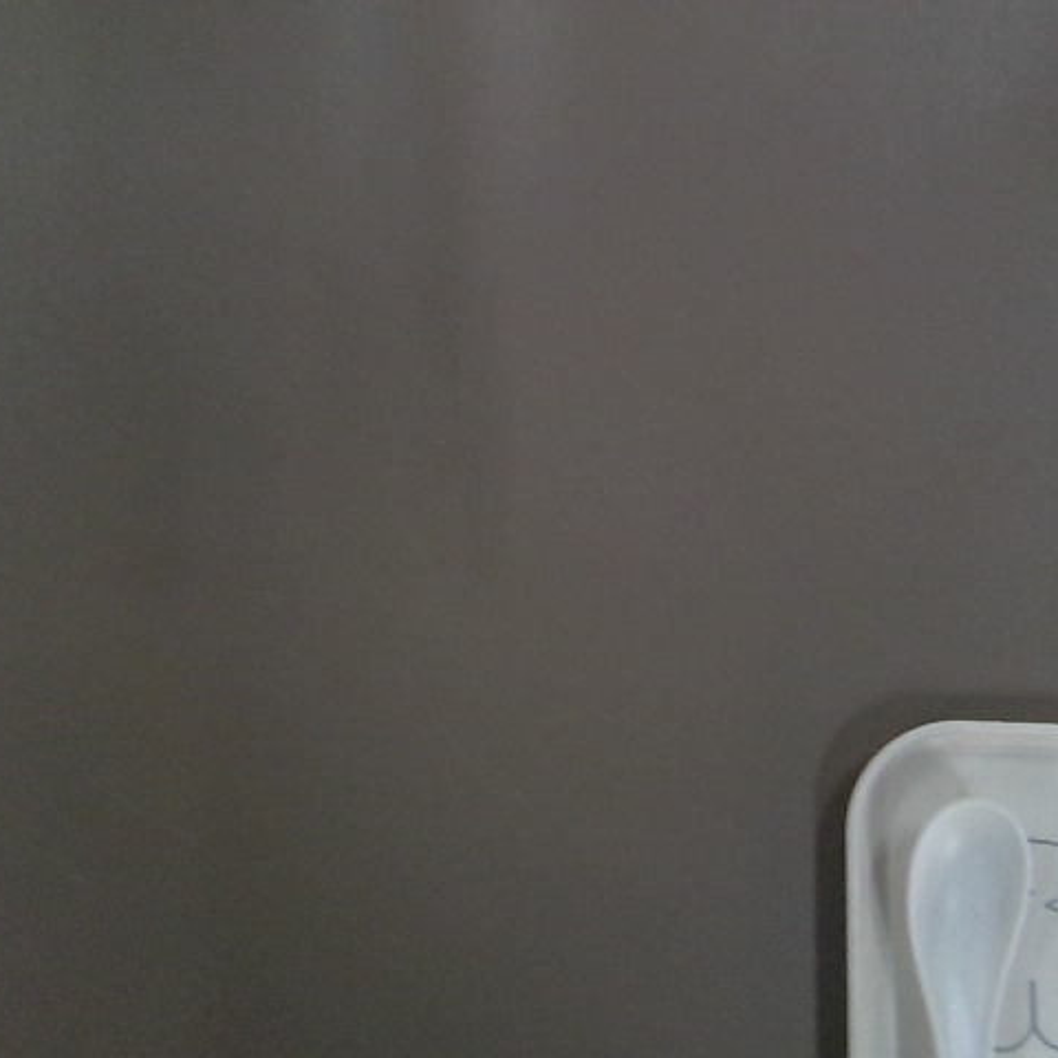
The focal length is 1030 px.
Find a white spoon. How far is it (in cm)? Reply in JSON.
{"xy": [970, 871], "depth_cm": 30.3}
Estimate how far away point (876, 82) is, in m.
0.344
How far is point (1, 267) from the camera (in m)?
0.330
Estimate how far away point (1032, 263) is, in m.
0.339
